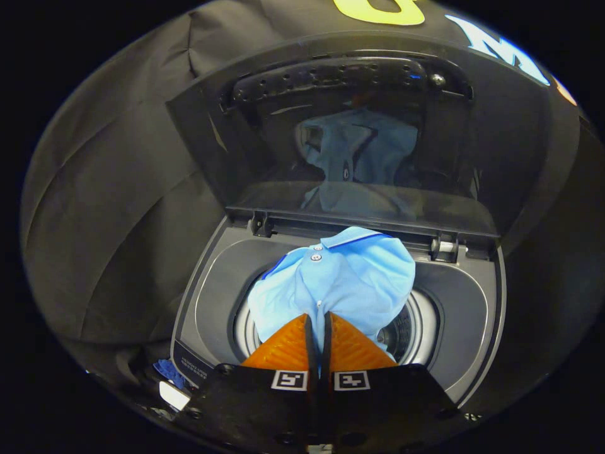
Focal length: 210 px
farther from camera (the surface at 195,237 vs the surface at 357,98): The surface at 195,237
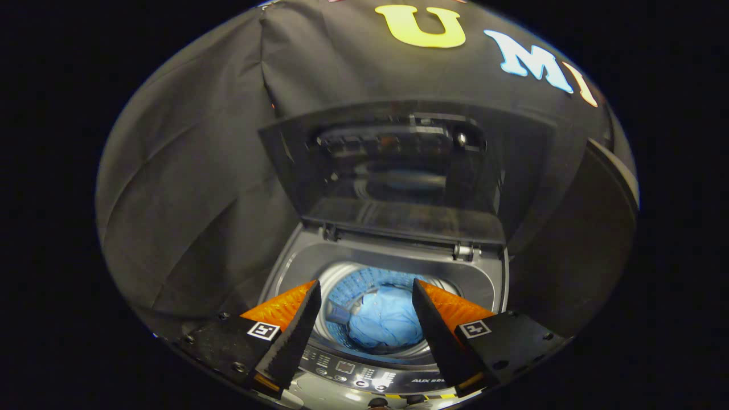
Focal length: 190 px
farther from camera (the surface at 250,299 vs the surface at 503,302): The surface at 250,299
